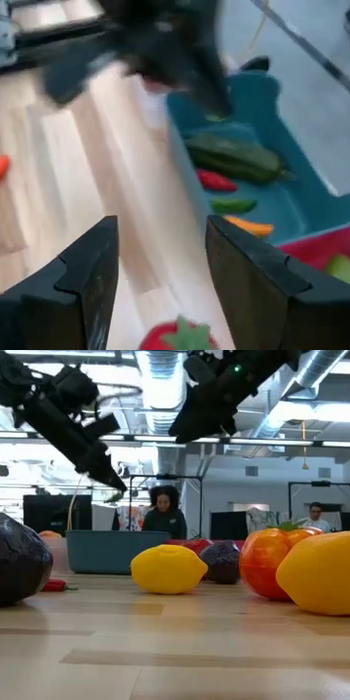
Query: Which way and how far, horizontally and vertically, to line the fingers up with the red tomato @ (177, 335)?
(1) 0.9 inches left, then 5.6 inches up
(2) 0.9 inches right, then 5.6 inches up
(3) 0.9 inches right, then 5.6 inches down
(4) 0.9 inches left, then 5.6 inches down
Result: (3)
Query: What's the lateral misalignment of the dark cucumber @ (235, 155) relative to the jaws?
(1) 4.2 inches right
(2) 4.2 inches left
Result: (1)
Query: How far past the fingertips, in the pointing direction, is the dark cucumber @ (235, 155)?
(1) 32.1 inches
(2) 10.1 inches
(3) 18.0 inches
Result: (2)
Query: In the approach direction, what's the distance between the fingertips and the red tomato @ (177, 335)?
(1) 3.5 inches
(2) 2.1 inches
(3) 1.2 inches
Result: (1)
